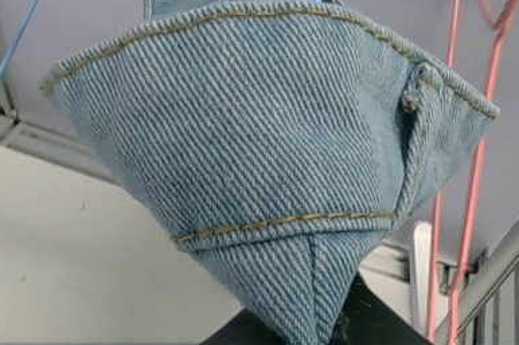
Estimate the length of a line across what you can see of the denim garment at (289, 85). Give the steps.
Actual span ≈ 5.2 cm
Opposite edges: (150, 210), (365, 18)
Span in the image = √((365 − 150)² + (210 − 18)²) = 288 px
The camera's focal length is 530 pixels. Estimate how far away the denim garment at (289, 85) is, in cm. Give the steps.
Distance from the camera = focal length × actual span ÷ span in the image = 530 × 5.2 ÷ 288 = 9.6 cm
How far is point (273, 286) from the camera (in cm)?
8.7
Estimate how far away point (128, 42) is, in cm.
8.8
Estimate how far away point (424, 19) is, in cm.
52.4
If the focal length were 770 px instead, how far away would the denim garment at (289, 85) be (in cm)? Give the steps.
Distance from the camera = focal length × actual span ÷ span in the image = 770 × 5.2 ÷ 288 = 13.9 cm
